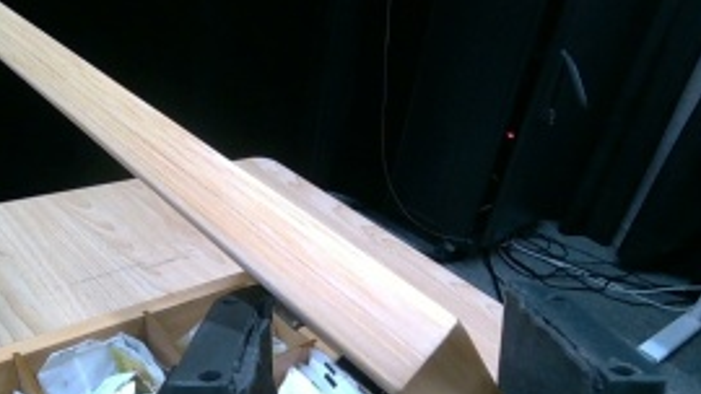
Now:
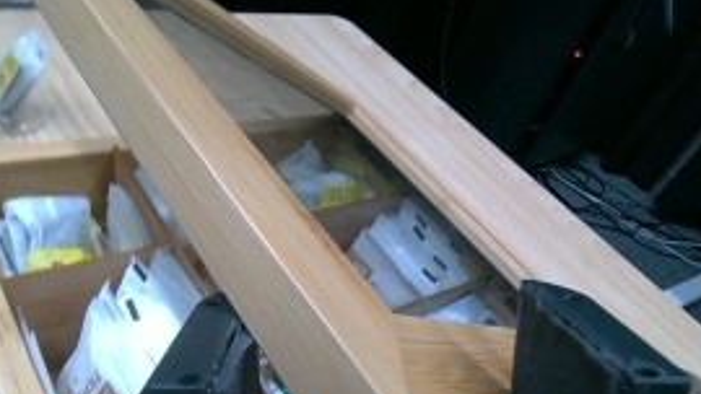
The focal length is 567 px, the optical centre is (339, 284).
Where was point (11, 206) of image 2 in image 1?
out of view
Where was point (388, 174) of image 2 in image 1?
[296, 323]
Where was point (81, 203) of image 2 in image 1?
out of view
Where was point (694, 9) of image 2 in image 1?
[605, 79]
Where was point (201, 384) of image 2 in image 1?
on the gripper
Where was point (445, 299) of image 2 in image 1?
out of view
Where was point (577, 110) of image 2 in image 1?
[521, 185]
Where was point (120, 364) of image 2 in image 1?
out of view
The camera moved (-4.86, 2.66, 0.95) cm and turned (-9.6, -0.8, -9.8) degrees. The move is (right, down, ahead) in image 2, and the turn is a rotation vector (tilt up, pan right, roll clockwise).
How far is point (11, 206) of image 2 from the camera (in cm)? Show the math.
Same point in image 1: out of view, so can't triangulate
Depth by eye ≈ 25.1 cm
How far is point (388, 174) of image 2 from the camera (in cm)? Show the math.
Same point in image 1: (296, 323)
Lens distortion: small
Without the rotation = (296, 323) rotated by (9.6, 0.8, 9.8) degrees = (306, 221)
Parallax in x = 306 − 388 = -82 px
Pixels from centre = 306 − 339 = -33 px
Depth = (focal length × move right − pixels from centre × move ahead) ÷ parallax = (567 × (-4.86) − (-33) × 0.95) ÷ (-82) = (-2755.62 − (-31.35)) ÷ (-82) = -2724.27 ÷ (-82) = 33.2 cm
